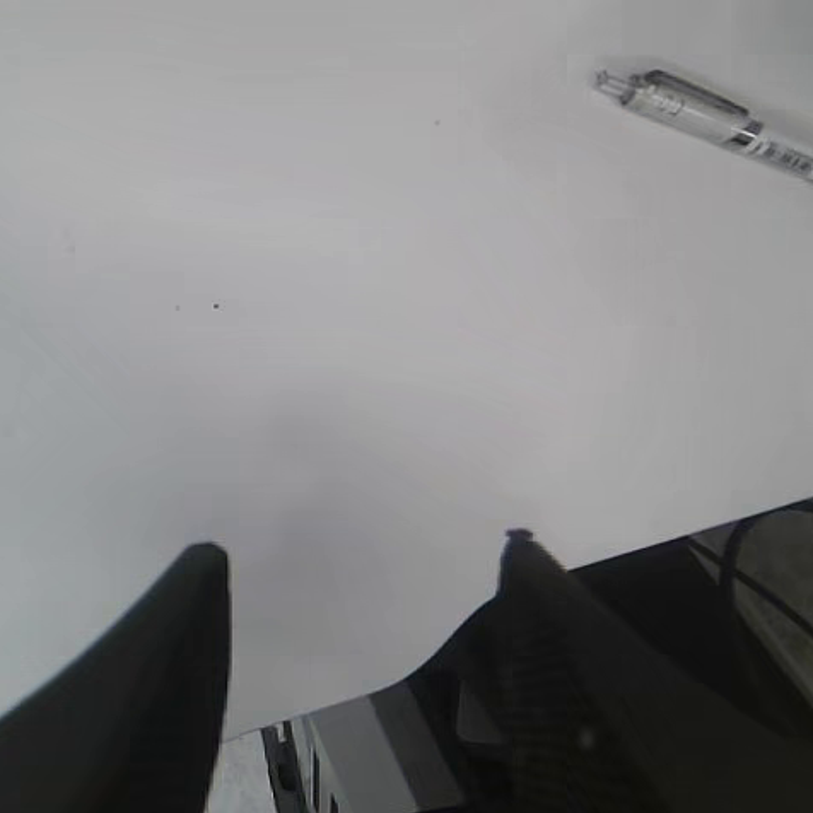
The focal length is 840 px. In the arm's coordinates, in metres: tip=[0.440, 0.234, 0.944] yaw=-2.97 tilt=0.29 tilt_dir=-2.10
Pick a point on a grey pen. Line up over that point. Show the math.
Grey pen: at (653, 94)
Spot straight below the gripper: (263, 397)
Gap right in the picture ≈ 0.135 m
Gap up in the picture ≈ 0.105 m
Picture right, in the arm's axes = (cos(yaw), sin(yaw)) = (cos(-2.97), sin(-2.97)) = (-0.985, -0.171)
Picture up, in the arm's axes = (-sin(yaw), cos(yaw)) = (0.171, -0.985)
Move = gap right × picture right + gap up × picture up = 0.135 × (-0.985, -0.171) + 0.105 × (0.171, -0.985) = (-0.115, -0.127) m
Target = tip + move = (0.440, 0.234) + (-0.115, -0.127) = (0.325, 0.107) m
Distance to move = √((-0.115)² + (-0.127)²) = 0.171 m
Already lined up (within 0.02 m)? 0.171 ≥ 0.02, so no
